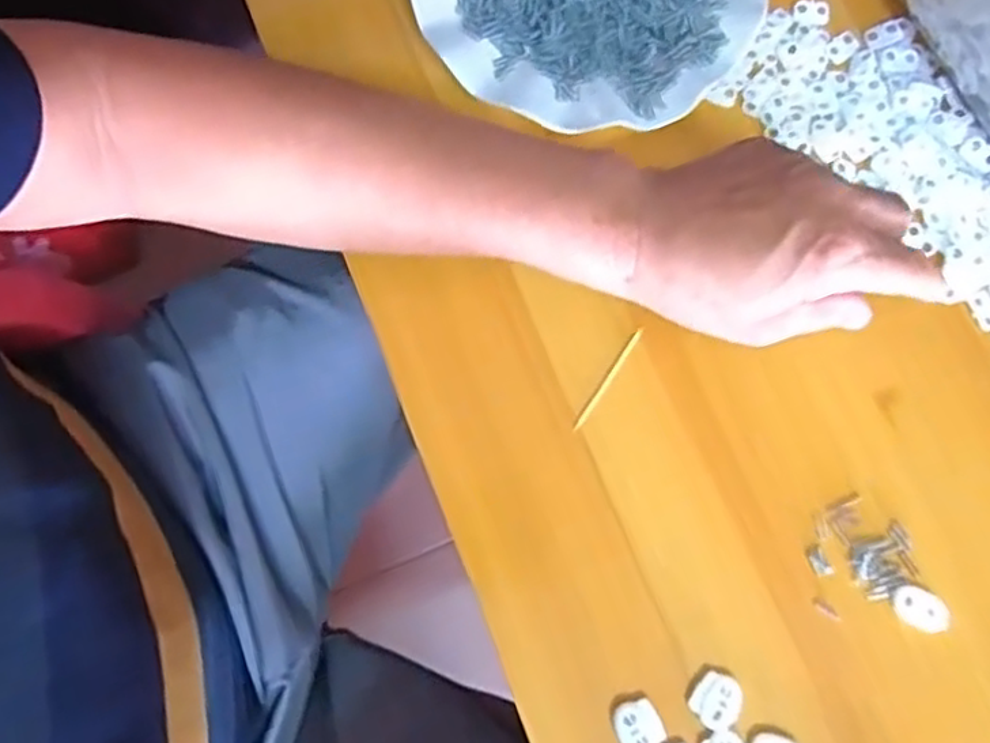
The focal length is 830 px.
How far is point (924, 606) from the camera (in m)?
0.362
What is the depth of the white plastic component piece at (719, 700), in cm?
35.8
